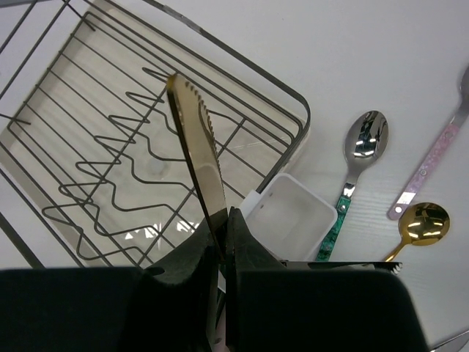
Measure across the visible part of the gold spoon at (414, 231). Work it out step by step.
True size ≈ 3.8 cm
Endpoints: (405, 209), (420, 245)
Size in pixels = √((420 − 405)² + (245 − 209)²) = 39 px
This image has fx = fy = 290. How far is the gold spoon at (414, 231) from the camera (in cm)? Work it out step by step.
Depth = focal length × true size / size in pixels = 290 × 3.8 / 39 = 28.3 cm
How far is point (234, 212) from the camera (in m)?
0.137
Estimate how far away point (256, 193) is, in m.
0.205
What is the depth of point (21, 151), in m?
0.438
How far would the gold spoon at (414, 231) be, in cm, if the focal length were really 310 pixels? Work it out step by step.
Depth = focal length × true size / size in pixels = 310 × 3.8 / 39 = 30.2 cm
